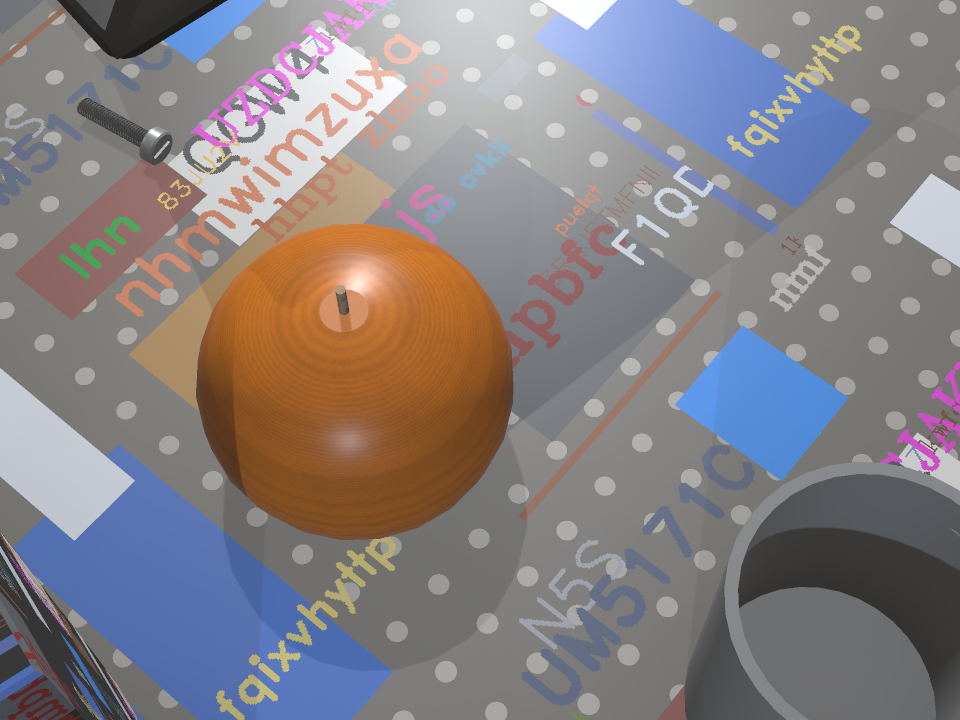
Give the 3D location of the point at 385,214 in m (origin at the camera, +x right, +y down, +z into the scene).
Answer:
(-0.029, -0.045, 0.489)

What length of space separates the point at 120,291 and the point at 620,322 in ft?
0.495

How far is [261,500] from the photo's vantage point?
1.317 ft

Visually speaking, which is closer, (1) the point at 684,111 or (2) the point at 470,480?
(2) the point at 470,480

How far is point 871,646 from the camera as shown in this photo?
1.379 feet

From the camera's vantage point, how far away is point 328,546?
43.9 centimetres

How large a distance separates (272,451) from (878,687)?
0.560 ft

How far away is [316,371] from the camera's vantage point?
0.380 m

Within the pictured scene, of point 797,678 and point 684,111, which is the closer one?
point 797,678

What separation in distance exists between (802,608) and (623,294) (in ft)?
0.358

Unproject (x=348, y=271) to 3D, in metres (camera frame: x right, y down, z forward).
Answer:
(-0.033, -0.022, 0.391)

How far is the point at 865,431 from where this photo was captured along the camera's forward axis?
0.454 meters

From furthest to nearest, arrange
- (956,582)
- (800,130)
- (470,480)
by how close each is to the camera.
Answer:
(800,130) → (470,480) → (956,582)

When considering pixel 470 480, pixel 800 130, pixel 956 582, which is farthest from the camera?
pixel 800 130

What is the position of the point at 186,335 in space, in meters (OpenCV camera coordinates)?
(-0.087, -0.007, 0.470)

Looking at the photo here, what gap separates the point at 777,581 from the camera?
1.378ft

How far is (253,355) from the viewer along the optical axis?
386 millimetres

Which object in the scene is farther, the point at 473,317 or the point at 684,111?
the point at 684,111

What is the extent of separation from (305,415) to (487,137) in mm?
155

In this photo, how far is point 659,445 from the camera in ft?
1.484

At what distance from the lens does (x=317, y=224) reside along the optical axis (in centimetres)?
48.7

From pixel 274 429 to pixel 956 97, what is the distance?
0.259 meters

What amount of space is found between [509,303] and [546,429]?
0.043 m
